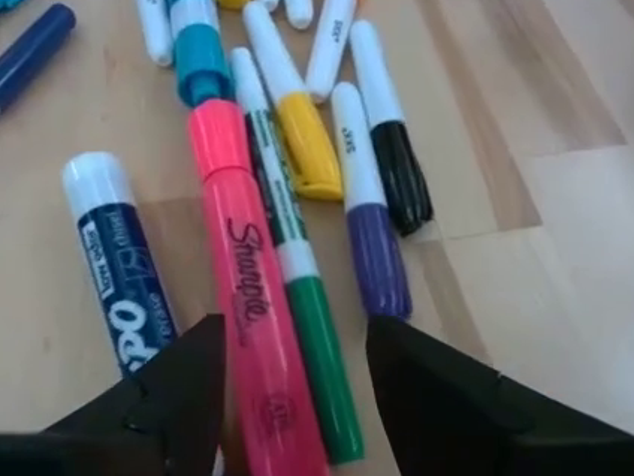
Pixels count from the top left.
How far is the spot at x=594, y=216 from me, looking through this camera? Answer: approximately 16.7 centimeters
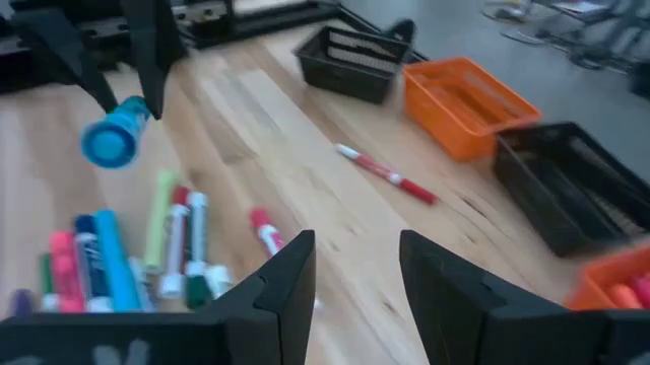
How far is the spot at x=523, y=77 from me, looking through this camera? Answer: approximately 224.8 centimeters
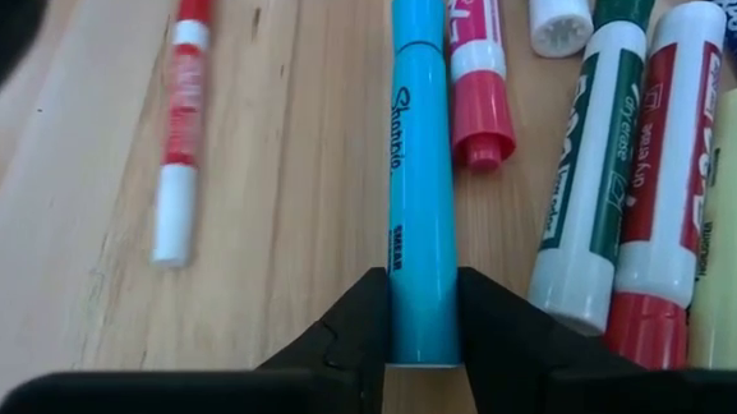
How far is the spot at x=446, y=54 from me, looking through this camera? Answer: approximately 13.9 centimeters
